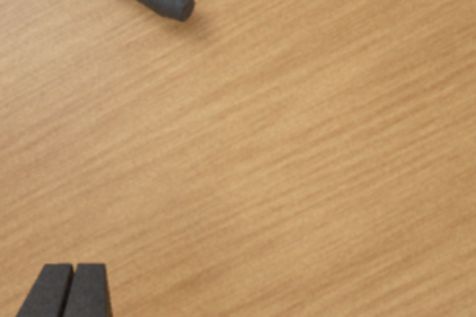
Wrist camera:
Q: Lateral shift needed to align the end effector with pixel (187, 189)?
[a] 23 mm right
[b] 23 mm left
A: a
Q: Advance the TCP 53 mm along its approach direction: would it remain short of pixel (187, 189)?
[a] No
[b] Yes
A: a
